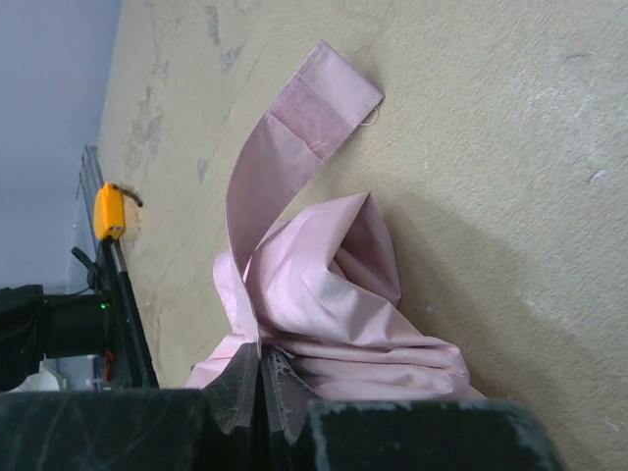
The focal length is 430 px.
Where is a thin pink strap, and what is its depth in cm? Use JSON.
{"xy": [328, 98], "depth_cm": 16.1}
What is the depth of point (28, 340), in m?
0.381
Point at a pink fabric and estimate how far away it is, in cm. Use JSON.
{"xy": [304, 272], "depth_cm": 12.3}
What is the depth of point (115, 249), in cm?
47.6
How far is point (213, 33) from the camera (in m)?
0.276
